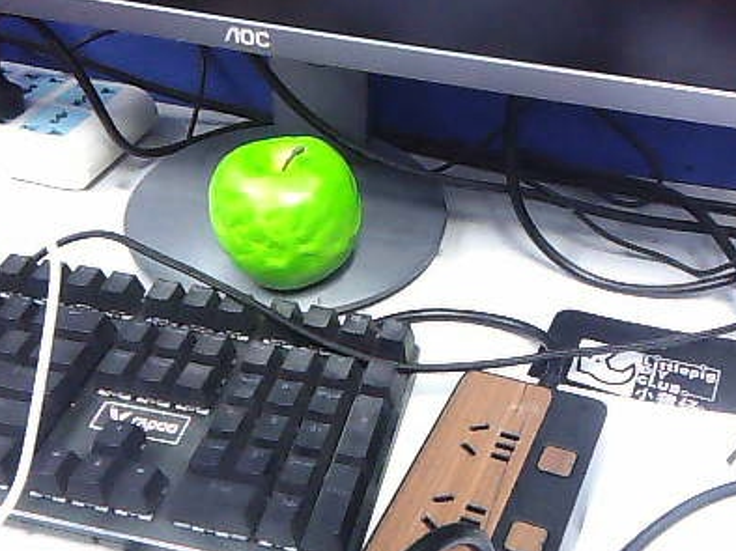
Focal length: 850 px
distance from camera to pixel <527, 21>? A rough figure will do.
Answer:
Approx. 381 mm
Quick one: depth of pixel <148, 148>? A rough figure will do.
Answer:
Approx. 609 mm
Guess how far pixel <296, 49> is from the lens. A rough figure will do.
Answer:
Approx. 424 mm
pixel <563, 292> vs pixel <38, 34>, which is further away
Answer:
Pixel <38, 34>
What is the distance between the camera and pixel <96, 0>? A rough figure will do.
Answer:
Approx. 444 mm
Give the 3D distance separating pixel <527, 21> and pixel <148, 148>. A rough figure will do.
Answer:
Approx. 321 mm
